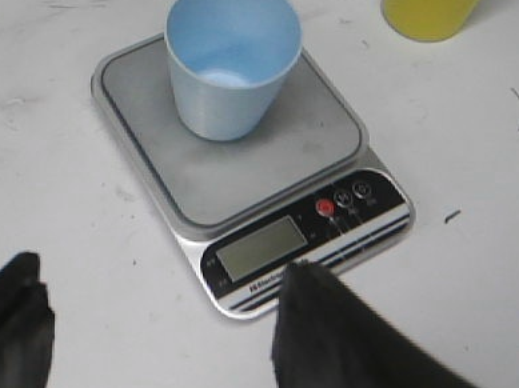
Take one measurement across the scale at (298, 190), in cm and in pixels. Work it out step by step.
True size ~ 14.2 cm
Opposite edges: (156, 204), (340, 98)
Size in the image = sqrt((340 - 156)**2 + (204 - 98)**2) = 212 px
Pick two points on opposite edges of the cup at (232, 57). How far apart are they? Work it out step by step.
True size ~ 7.1 cm
Opposite edges: (168, 66), (301, 48)
Size in the image = sqrt((301 - 168)**2 + (66 - 48)**2) = 134 px
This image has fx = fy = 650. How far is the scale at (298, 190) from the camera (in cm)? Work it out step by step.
Distance from the camera = focal length * true size / size in the image = 650 * 14.2 / 212 = 43.5 cm
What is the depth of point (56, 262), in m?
0.41
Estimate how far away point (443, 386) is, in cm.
7.8
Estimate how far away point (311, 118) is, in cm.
42.8
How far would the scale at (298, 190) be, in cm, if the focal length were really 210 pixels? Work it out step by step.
Distance from the camera = focal length * true size / size in the image = 210 * 14.2 / 212 = 14.1 cm
